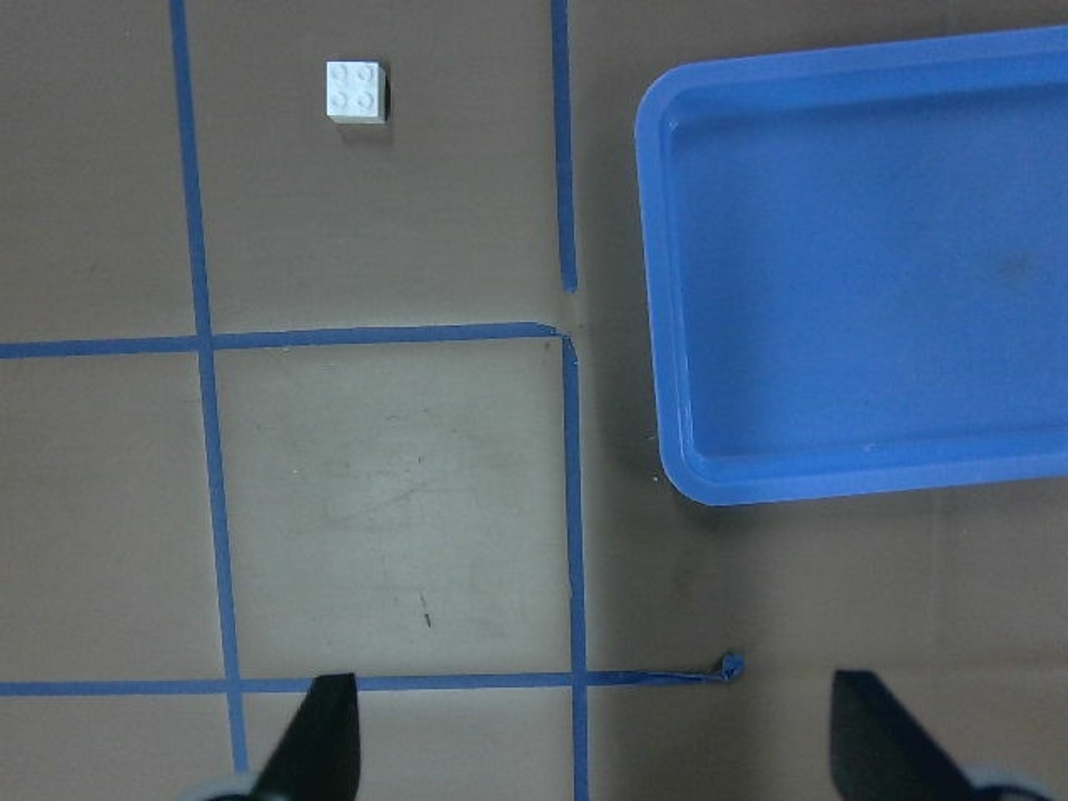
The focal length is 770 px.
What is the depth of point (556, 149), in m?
0.493
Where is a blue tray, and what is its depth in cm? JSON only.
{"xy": [855, 207], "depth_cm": 48.8}
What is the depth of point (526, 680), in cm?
53.5
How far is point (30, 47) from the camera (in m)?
0.495
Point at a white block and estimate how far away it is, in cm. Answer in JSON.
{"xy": [354, 82], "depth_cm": 47.3}
